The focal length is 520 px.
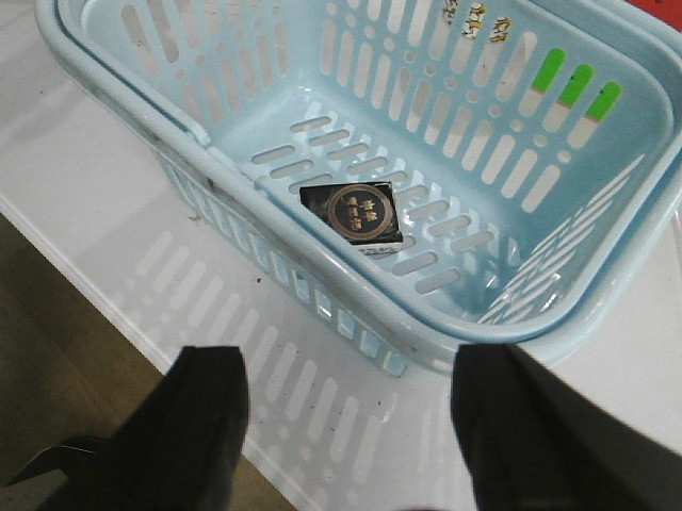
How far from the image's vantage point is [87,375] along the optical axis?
3.873 ft

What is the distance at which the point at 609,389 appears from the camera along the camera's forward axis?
381 mm

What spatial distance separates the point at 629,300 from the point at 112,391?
108.2 cm

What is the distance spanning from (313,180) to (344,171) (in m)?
0.03

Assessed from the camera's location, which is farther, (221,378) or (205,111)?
(205,111)

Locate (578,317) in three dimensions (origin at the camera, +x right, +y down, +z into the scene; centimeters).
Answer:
(9.1, 2.8, 20.0)

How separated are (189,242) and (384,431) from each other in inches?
8.05

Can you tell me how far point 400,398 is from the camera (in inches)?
14.51

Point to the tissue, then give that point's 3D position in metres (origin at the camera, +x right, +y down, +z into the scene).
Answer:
(354,211), at (0.013, -0.024, 0.393)

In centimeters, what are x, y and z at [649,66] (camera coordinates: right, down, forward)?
(16.7, -9.5, 28.4)

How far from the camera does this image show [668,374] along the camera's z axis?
1.275ft

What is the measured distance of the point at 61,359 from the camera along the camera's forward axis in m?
1.20

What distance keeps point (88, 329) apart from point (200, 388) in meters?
1.27

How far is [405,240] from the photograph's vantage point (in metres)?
0.41

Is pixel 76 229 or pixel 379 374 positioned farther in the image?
pixel 76 229

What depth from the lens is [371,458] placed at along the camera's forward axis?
35.0 cm

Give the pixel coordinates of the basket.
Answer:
(161, 92)

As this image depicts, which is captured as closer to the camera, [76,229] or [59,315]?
[76,229]

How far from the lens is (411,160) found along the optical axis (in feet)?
1.48
